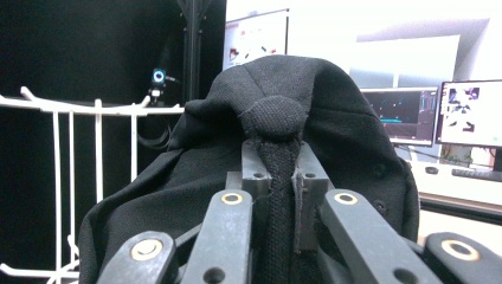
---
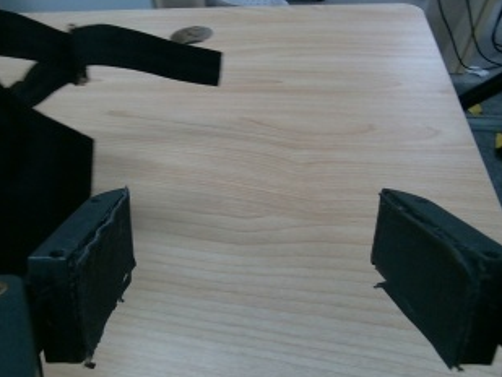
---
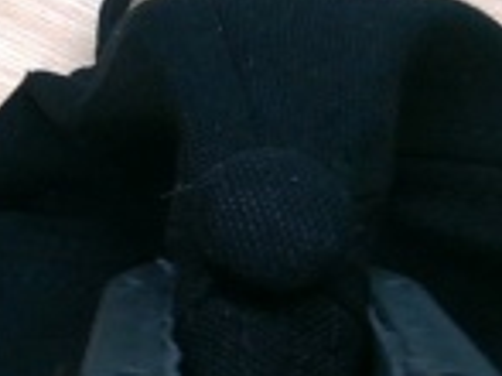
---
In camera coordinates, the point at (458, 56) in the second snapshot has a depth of 130 cm.
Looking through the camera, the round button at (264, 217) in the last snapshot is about 9 cm away.
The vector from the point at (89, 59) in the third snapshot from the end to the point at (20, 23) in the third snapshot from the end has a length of 27 cm.
